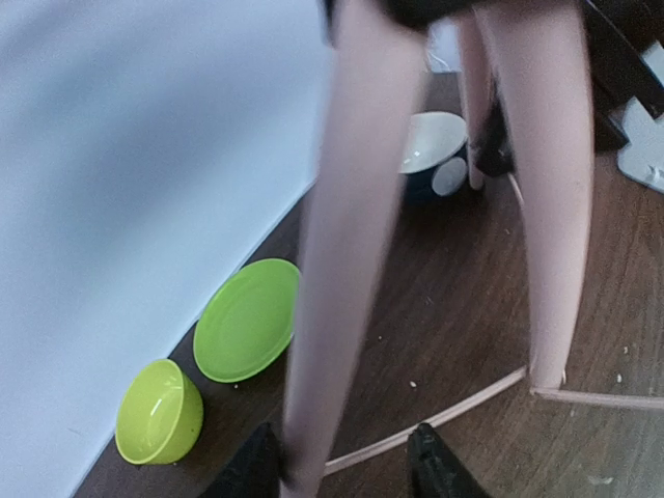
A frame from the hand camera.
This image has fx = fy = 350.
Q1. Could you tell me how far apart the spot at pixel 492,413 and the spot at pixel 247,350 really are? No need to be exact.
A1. 24 centimeters.

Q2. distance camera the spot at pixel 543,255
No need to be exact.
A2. 9 centimeters.

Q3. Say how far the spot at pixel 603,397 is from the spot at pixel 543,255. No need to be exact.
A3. 17 centimeters.

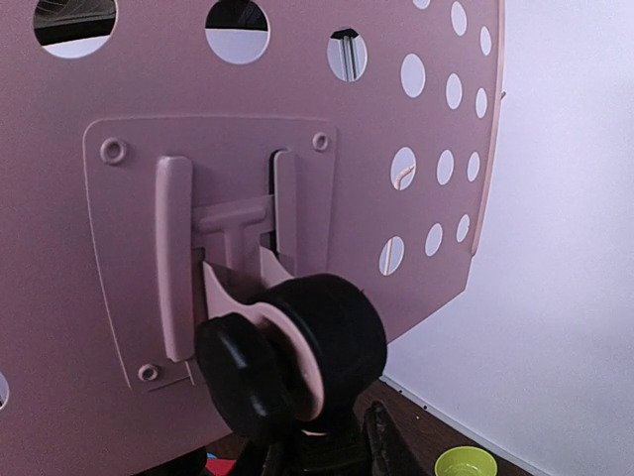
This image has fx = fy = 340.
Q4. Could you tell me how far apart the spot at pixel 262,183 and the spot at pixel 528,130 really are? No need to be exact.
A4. 54 centimeters.

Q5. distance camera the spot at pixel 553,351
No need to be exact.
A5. 45 centimeters.

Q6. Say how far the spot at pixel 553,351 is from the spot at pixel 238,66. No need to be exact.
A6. 61 centimeters.

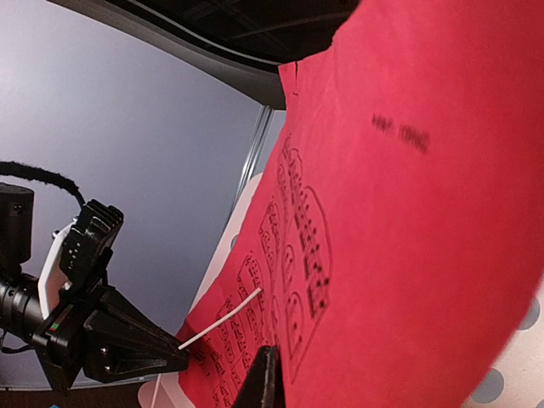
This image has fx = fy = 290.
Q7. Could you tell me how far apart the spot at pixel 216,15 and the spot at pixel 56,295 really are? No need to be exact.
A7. 321 centimeters.

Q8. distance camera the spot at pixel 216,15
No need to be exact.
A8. 258 centimeters.

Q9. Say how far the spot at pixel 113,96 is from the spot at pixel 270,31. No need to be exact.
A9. 278 centimeters.

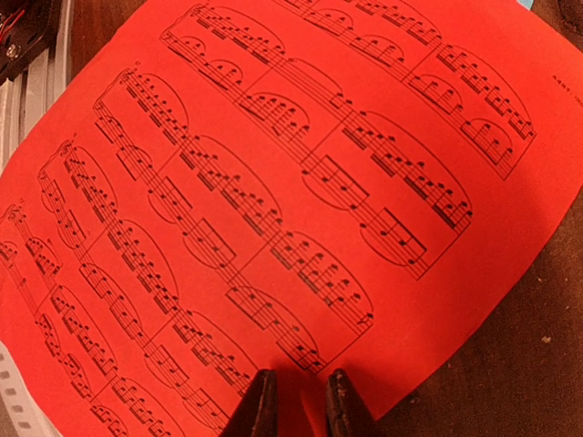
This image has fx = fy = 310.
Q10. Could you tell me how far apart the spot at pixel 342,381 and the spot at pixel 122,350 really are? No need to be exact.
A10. 9 centimeters.

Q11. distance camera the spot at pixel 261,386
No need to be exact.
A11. 8 centimeters.

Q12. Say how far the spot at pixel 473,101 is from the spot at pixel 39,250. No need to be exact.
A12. 20 centimeters.

